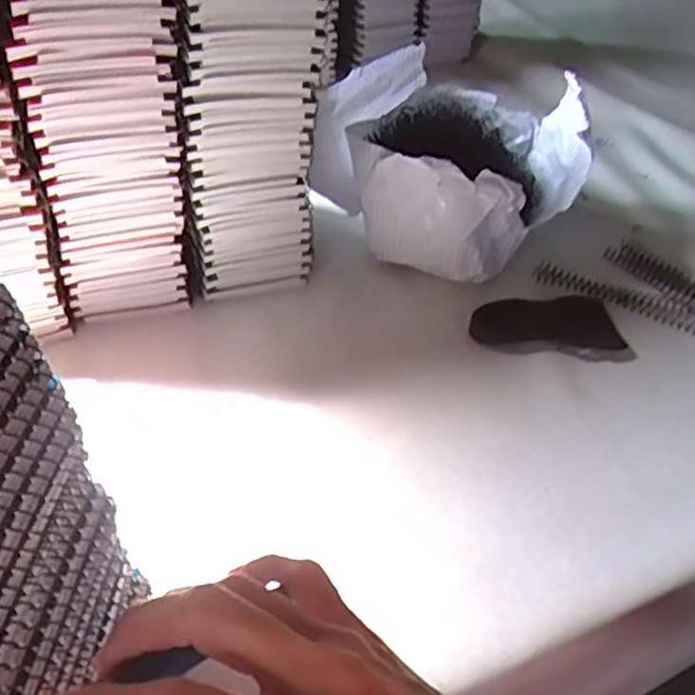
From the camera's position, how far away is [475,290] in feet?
1.979

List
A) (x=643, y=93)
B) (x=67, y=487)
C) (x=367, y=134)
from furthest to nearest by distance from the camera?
1. (x=643, y=93)
2. (x=367, y=134)
3. (x=67, y=487)

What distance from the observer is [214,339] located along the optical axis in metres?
0.556

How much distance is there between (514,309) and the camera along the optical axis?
557mm

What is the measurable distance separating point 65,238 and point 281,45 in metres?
0.199

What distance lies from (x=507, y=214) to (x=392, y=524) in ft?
0.876

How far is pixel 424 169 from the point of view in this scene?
1.759 feet

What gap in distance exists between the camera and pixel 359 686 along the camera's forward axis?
20.0 centimetres

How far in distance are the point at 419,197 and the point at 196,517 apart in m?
0.300

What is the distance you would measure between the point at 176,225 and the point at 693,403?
40.4cm

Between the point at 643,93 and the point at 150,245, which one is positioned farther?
the point at 643,93

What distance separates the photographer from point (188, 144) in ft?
1.531

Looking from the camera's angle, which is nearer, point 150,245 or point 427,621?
point 427,621

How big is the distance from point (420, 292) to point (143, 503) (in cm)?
28.6

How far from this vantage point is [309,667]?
20.0 centimetres

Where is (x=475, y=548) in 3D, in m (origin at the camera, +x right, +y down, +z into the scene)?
(0.078, 0.123, 0.420)

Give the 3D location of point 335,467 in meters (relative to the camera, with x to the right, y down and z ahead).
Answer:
(-0.008, 0.082, 0.465)

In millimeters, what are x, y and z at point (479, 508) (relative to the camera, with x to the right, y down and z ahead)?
(85, 104, 440)

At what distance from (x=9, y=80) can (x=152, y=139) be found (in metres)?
0.089

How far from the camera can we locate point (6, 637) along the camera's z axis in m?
0.217

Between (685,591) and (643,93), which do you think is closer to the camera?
(685,591)

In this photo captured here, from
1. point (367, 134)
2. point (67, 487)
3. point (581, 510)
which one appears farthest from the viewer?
point (367, 134)

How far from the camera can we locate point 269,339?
0.558 metres
